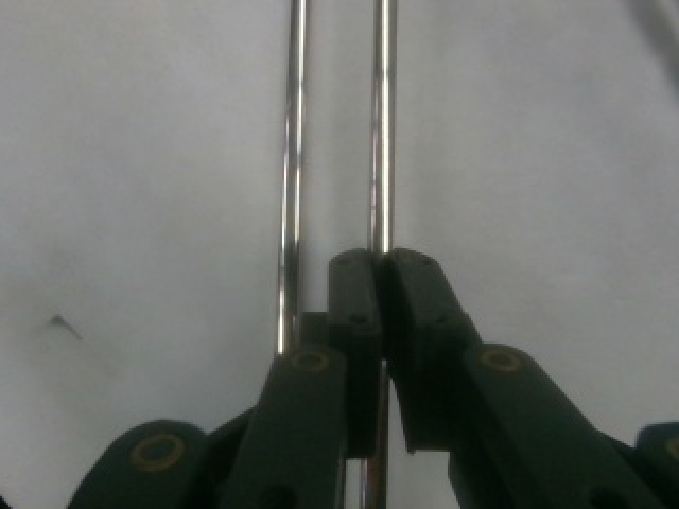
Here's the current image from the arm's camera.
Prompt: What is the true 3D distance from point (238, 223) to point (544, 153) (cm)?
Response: 8.5 centimetres

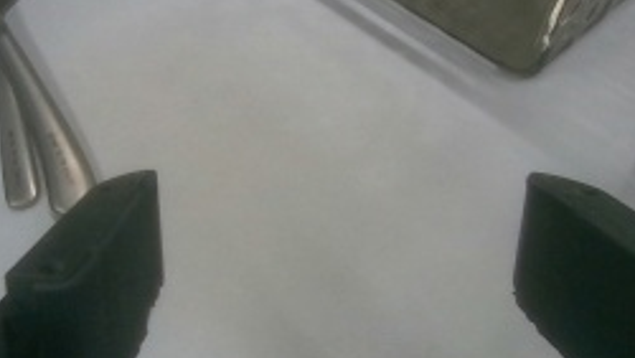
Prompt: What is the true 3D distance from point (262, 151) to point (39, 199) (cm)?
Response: 8.9 centimetres

